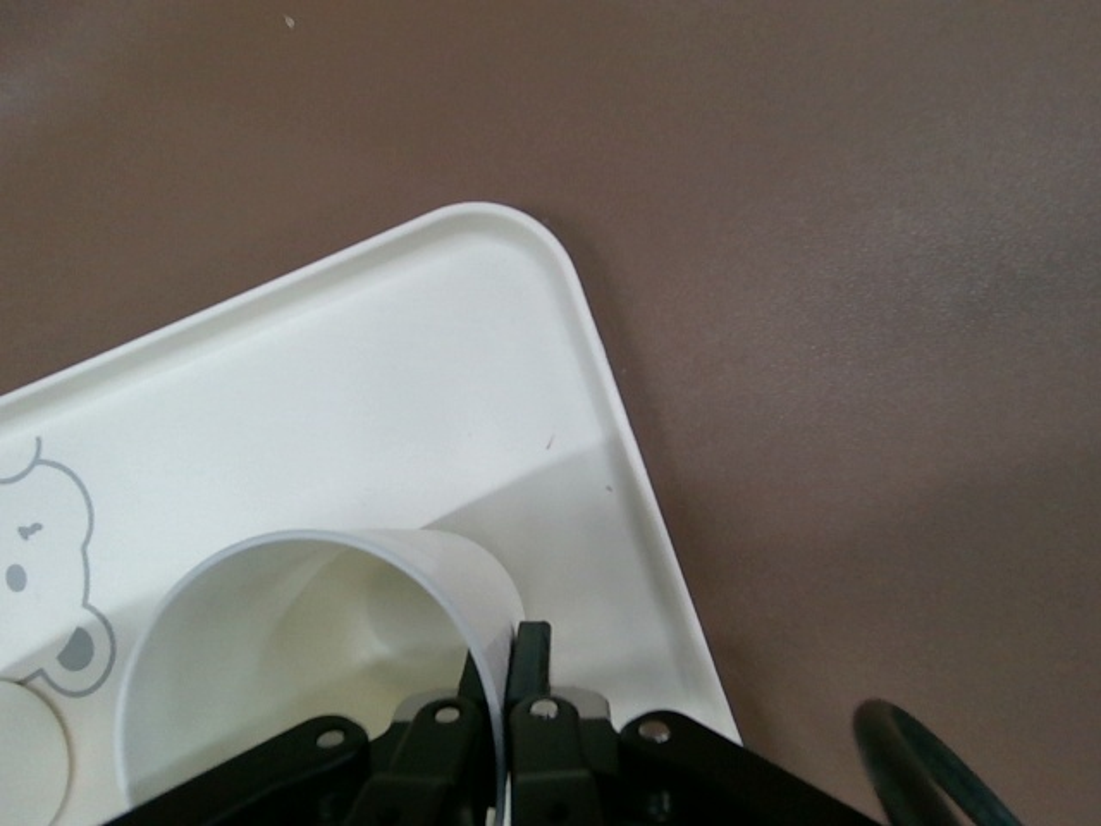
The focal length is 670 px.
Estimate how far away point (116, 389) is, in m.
0.23
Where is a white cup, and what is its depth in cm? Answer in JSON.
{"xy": [296, 627], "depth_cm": 18.8}
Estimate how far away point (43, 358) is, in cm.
23.6
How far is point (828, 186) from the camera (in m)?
0.19
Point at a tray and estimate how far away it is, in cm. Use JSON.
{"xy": [415, 379], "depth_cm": 20.8}
